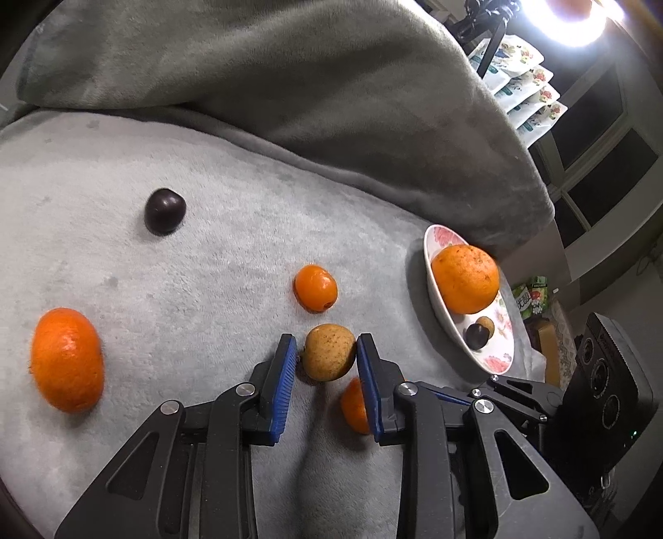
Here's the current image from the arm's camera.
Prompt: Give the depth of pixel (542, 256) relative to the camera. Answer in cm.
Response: It's 54.0 cm away.

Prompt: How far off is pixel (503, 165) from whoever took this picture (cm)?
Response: Its depth is about 26.4 cm.

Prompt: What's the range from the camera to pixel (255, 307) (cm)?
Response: Somewhere near 13.3 cm.

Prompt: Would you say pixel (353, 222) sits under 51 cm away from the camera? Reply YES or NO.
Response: YES

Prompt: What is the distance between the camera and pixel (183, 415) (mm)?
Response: 65 mm or so.

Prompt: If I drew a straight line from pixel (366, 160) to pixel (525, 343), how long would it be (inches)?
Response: They're about 16.6 in apart.

